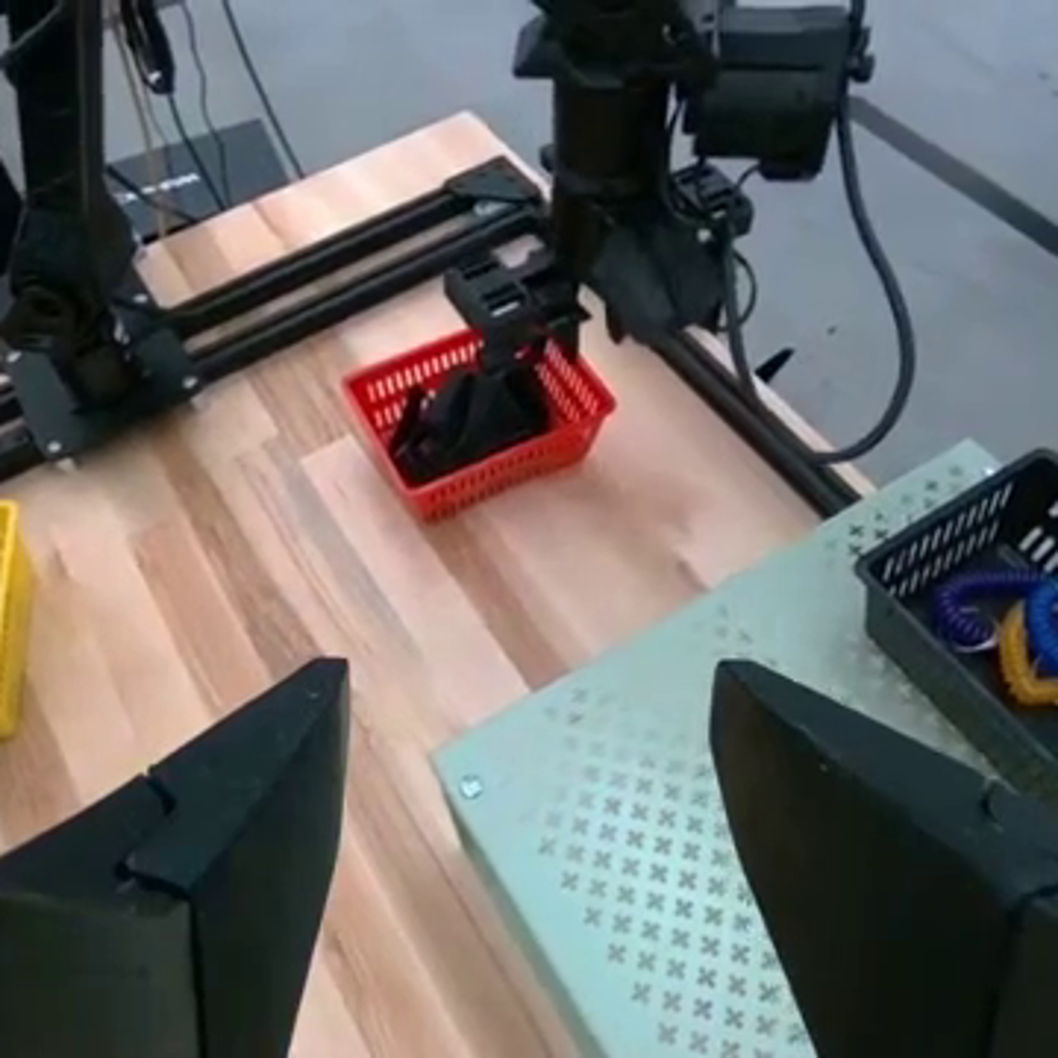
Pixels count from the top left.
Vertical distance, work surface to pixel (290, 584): 0.000 metres
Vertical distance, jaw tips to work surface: 0.438 metres
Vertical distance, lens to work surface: 0.540 metres
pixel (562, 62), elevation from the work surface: 0.284 metres
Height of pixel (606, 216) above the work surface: 0.204 metres
